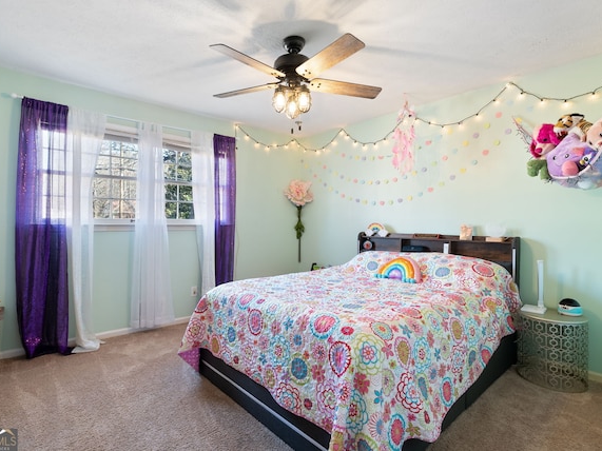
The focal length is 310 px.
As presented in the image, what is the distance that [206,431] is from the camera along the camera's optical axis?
71.2 inches

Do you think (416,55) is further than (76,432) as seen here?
Yes

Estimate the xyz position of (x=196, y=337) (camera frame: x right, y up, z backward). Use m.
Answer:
(-0.82, -0.88, -2.42)

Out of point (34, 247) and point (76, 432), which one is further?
point (34, 247)

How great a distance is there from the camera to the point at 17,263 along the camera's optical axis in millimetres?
2634

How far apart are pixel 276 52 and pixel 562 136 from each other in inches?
87.5

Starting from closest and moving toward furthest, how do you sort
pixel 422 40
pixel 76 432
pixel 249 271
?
pixel 76 432
pixel 422 40
pixel 249 271

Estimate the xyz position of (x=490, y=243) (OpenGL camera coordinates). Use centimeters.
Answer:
(177, -17, -302)

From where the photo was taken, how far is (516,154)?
9.51 feet

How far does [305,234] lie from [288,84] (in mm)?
2897

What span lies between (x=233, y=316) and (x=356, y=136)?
2970mm

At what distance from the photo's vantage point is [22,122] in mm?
2648

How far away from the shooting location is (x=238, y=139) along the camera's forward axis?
4213 millimetres

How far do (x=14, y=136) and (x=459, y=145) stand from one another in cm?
419

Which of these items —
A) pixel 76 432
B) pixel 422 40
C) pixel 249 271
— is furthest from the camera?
pixel 249 271

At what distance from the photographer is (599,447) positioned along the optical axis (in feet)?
5.78

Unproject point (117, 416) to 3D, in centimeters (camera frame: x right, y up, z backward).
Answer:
(-115, -120, -191)

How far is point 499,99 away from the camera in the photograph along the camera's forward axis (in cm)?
301

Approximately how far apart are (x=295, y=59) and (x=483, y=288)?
2.17 metres

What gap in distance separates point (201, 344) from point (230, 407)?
55 cm

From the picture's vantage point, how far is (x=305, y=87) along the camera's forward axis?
2150 mm

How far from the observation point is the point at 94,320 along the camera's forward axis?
313 cm

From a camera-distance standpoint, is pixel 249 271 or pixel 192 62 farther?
pixel 249 271
